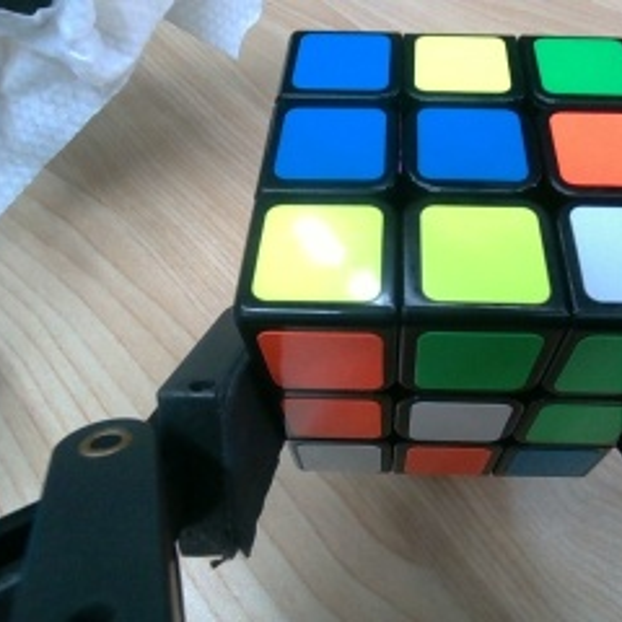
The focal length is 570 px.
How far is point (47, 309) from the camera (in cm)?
17.7
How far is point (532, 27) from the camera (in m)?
0.277
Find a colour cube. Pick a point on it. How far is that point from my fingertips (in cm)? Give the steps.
Where the fingertips would meet: at (435, 343), depth ≈ 11.2 cm
Colour cube: at (480, 304), depth ≈ 5.6 cm
Ahead = object depth - fingertip depth = 5.6 - 11.2 = -5.6 cm
Right of the fingertips ≈ 0.0 cm
Down from the fingertips ≈ -0.7 cm
Total distance = sqrt(ahead^2 + right^2 + down^2) = sqrt((-5.6)^2 + 0.0^2 + (-0.7)^2) = 5.6 cm
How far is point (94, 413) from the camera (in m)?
0.156
